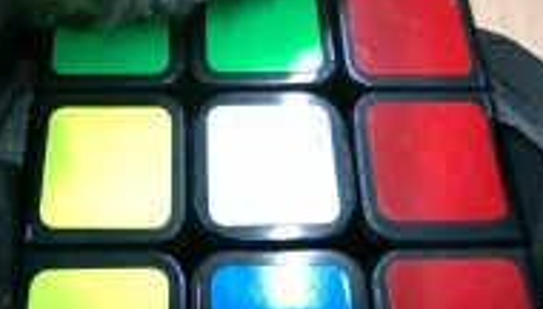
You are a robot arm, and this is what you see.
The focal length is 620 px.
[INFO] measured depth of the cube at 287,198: 0.081m
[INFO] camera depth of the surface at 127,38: 0.087m
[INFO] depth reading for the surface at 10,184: 0.076m
